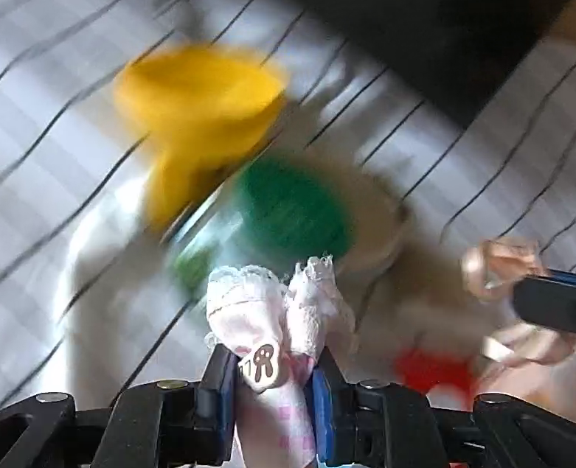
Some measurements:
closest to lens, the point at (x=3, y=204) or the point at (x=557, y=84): The point at (x=3, y=204)
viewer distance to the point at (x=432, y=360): 14.3 in
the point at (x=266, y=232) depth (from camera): 9.9 in
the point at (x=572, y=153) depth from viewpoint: 19.1 in
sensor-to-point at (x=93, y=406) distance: 9.4 in
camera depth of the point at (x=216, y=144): 10.7 in
